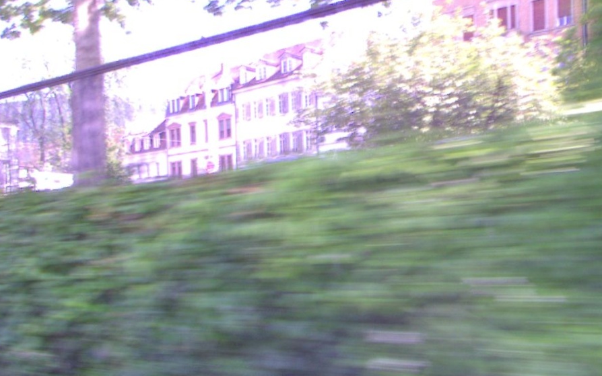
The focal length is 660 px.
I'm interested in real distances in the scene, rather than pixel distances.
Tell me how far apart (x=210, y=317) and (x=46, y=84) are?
3146 mm

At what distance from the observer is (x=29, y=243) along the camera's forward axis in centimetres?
447

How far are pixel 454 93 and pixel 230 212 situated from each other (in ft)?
4.04

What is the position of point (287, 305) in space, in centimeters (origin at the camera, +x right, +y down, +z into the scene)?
(-6, 52, 306)

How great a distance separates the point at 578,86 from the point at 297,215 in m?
1.34

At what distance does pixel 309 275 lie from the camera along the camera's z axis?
287 centimetres

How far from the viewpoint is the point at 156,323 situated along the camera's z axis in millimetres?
3556

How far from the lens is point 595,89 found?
8.68 feet

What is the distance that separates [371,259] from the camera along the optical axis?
265cm

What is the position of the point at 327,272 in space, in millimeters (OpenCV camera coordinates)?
(112, 335, 2739)

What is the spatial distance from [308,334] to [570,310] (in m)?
1.20

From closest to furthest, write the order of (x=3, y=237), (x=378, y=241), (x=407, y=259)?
1. (x=407, y=259)
2. (x=378, y=241)
3. (x=3, y=237)

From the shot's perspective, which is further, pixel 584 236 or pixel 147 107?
pixel 147 107

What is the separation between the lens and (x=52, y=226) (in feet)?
15.6

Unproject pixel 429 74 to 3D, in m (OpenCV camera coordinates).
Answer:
(0.64, -0.54, 3.30)

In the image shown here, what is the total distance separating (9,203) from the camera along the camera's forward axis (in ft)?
17.9

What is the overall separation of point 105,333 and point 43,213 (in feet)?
3.98

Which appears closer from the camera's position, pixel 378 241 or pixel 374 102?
pixel 378 241

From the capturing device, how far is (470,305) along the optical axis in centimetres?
221

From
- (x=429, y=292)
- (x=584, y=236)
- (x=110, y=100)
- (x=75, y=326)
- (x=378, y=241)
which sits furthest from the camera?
(x=110, y=100)

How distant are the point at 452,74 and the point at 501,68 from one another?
23cm

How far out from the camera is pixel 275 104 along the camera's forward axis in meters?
4.03

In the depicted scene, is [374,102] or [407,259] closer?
[407,259]
